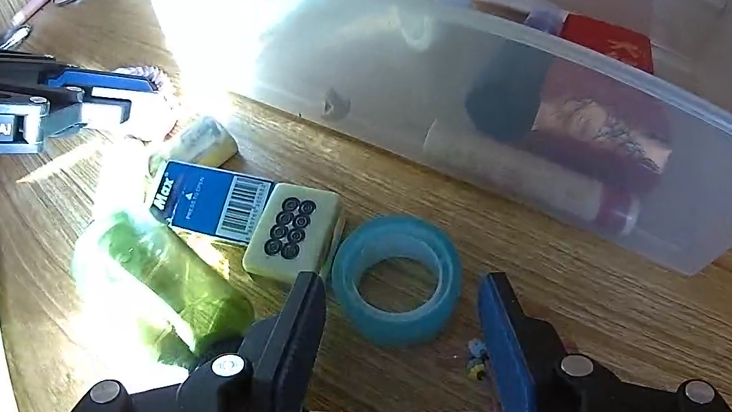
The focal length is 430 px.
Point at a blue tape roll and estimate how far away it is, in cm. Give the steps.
Position in the image: (377, 240)
Edge pixels: (396, 215), (396, 345)
Size in pixels = 345 - 215 = 130 px
Physical size: about 4.1 cm
Depth = focal length * physical size / size in pixels = 430 * 4.1 / 130 = 13.6 cm
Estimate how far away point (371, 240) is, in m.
0.134
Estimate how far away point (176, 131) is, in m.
0.187
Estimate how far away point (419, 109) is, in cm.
14.1
